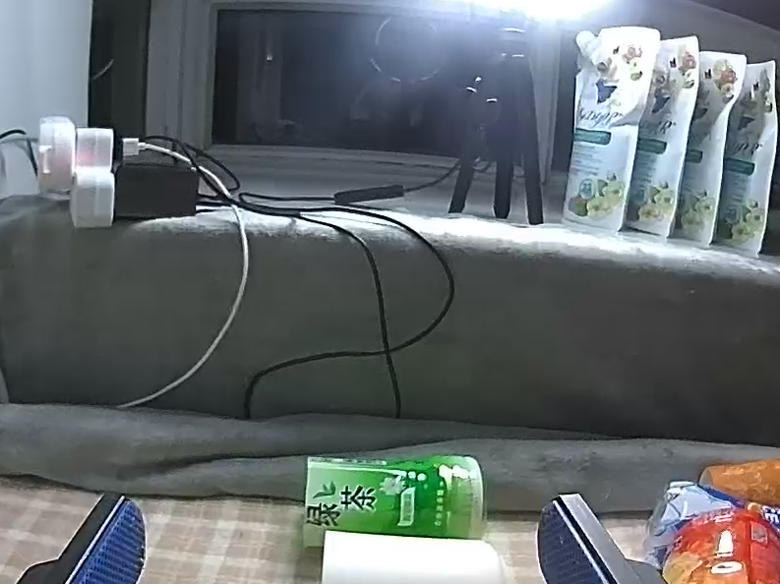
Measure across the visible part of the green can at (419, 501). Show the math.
Physical size: about 11.1 cm
Edge pixels: (305, 502), (483, 501)
Size in pixels = sqrt((483 - 305)^2 + (502 - 501)^2) = 178 px
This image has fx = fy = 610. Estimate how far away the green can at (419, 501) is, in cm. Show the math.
Depth = focal length * physical size / size in pixels = 610 * 11.1 / 178 = 38.0 cm
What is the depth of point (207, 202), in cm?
45.4
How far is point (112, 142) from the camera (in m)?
0.421
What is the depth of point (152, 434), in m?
0.428
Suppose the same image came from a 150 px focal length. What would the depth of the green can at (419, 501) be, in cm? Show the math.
Depth = focal length * physical size / size in pixels = 150 * 11.1 / 178 = 9.4 cm
